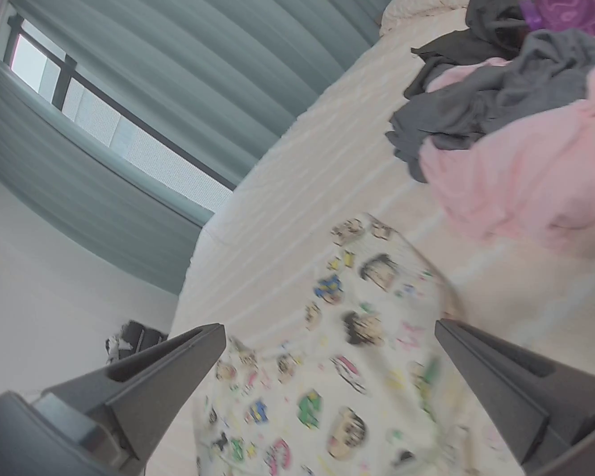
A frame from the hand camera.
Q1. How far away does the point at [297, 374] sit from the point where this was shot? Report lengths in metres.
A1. about 0.291 m

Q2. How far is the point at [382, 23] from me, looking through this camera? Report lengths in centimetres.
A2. about 72.8 cm

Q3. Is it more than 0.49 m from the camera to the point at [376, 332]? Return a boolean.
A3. false

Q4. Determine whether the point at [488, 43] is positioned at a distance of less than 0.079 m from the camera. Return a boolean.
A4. false

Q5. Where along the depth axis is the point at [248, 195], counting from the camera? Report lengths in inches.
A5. about 37.6 in

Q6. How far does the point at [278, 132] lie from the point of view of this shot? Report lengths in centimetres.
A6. about 135.5 cm

